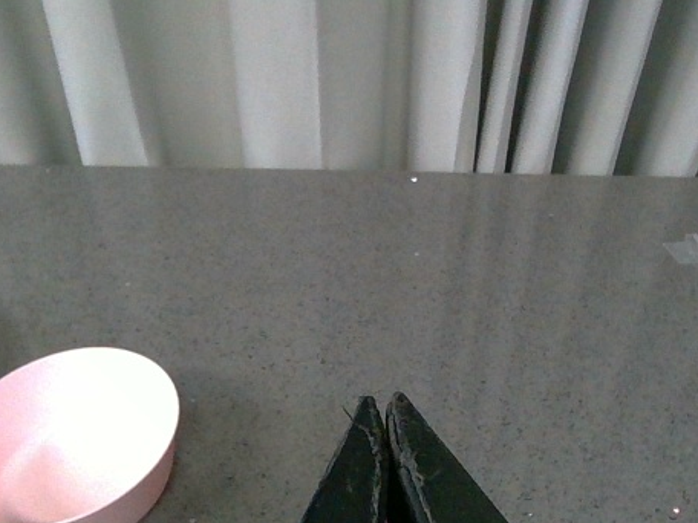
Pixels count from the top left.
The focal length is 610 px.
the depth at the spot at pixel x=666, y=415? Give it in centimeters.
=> 38.1 centimeters
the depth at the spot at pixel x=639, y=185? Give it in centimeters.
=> 65.9 centimeters
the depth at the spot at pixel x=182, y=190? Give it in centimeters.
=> 64.2 centimeters
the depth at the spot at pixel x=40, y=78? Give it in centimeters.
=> 66.0 centimeters
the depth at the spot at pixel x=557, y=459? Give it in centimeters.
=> 35.1 centimeters
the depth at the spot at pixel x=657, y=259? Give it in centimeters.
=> 53.5 centimeters
